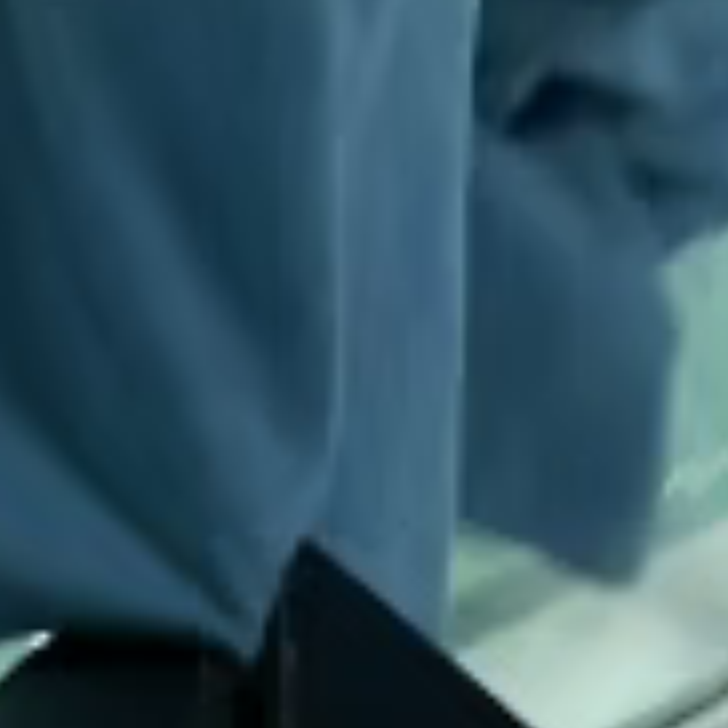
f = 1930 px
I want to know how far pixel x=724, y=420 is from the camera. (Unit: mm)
536mm.

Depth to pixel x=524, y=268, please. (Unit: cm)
43.2cm.

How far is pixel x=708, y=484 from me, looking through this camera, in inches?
21.1in.

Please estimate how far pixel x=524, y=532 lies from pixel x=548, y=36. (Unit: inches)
4.6in.

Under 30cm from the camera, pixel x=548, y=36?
No.

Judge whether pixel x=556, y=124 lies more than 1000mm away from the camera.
No.

